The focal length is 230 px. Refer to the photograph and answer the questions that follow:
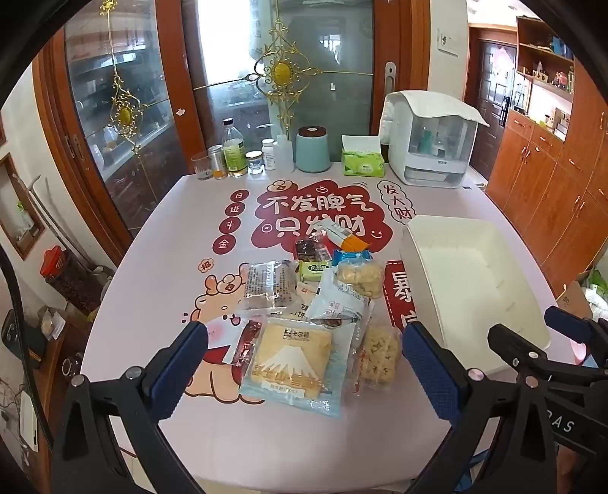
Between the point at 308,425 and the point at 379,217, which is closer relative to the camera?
the point at 308,425

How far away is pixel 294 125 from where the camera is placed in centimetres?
70.4

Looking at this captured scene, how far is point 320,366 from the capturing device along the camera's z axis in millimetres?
273

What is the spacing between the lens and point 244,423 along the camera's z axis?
0.264 m

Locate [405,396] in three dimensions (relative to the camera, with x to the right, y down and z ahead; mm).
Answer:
(152, 204, 277)

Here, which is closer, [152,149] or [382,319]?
[382,319]

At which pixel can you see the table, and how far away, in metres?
(152, 266), 0.473 metres

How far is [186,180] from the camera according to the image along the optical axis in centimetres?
75.1

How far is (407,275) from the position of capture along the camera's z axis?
1.365ft

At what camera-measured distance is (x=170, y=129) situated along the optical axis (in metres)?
0.694

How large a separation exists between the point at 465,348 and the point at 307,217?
1.454 feet

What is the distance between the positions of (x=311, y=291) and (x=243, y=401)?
0.215 m

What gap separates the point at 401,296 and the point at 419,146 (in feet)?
1.450

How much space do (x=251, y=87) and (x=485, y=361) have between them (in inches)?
36.50

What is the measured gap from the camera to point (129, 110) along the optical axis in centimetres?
58.3

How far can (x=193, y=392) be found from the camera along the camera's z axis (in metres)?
0.291

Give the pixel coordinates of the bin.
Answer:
(417, 247)

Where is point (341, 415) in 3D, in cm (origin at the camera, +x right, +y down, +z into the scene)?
(5.5, 22.0, 26.8)
